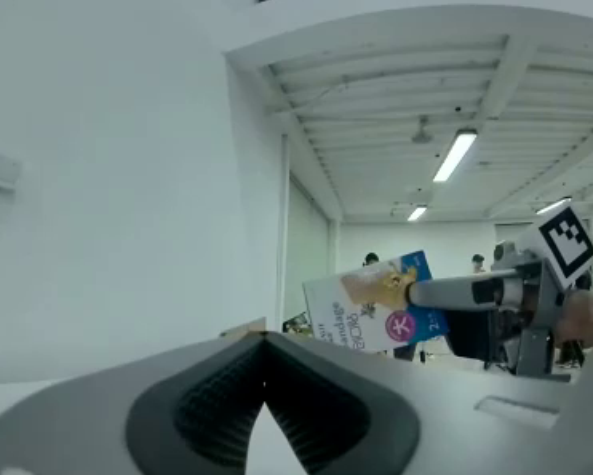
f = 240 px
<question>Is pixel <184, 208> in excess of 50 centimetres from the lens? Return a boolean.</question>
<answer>True</answer>
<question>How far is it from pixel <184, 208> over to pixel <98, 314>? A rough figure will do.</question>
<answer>Best guess: 57 centimetres.</answer>
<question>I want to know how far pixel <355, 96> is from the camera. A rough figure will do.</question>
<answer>207 centimetres, roughly.</answer>
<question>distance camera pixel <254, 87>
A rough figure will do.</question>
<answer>Approximately 163 centimetres.</answer>
